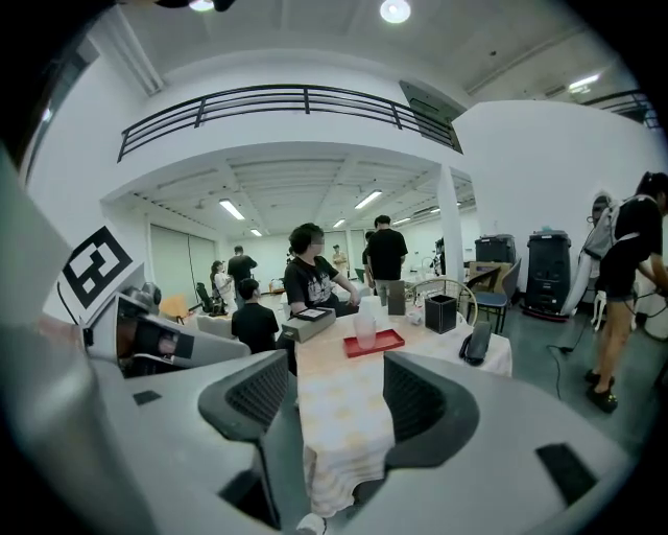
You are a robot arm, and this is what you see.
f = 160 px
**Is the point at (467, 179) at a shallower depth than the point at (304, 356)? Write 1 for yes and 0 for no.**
0

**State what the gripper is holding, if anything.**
nothing

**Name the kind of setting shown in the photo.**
a large white indoor workspace

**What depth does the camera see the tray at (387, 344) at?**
0.49 m.

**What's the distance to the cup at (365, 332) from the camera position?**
0.48 m.

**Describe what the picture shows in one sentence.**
A fisheye view past a gripper shows a cloth-covered table with a red tray and other items, with several people in dark clothes around a white room with a railed balcony.

